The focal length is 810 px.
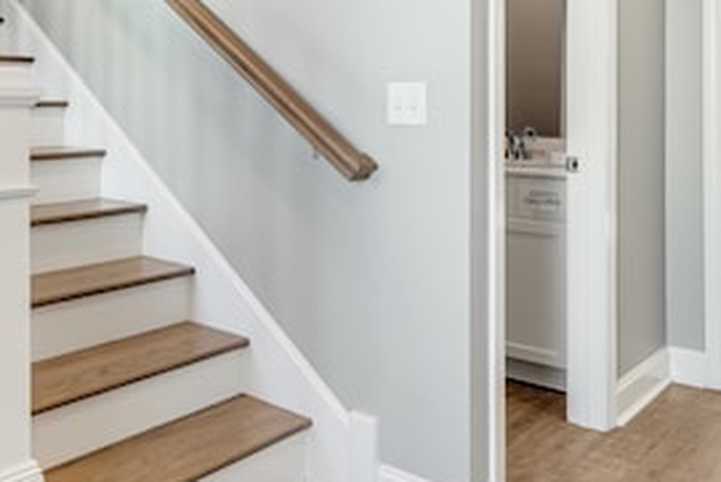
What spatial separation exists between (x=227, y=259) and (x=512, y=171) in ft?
3.76

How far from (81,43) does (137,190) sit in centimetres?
62

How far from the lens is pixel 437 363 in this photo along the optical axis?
2103 mm

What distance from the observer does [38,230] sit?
2.32 metres

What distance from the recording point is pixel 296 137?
2.27 m

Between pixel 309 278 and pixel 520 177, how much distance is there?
3.63 feet

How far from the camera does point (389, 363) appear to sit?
219cm

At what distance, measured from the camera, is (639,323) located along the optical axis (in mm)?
3231

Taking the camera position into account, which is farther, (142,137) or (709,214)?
(709,214)

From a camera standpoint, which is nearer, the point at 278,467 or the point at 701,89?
the point at 278,467

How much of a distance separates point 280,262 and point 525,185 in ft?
3.69

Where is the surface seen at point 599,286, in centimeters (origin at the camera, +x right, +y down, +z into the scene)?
(74, 13, 282)

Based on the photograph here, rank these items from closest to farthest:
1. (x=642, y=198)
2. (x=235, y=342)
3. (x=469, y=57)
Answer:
(x=469, y=57) < (x=235, y=342) < (x=642, y=198)

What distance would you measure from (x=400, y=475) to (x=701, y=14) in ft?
6.98

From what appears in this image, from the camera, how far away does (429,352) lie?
6.93 feet

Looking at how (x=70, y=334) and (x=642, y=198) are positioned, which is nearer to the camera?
(x=70, y=334)

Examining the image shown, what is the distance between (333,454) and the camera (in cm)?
229

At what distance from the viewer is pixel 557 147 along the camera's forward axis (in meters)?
3.40

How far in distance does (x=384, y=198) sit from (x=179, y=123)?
0.79 meters

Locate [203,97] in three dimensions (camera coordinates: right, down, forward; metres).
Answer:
(-0.49, -0.45, 2.46)

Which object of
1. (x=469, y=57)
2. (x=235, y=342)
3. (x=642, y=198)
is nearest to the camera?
(x=469, y=57)

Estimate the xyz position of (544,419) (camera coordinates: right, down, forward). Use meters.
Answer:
(0.58, 0.58, 2.98)

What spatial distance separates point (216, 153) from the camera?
2448 mm
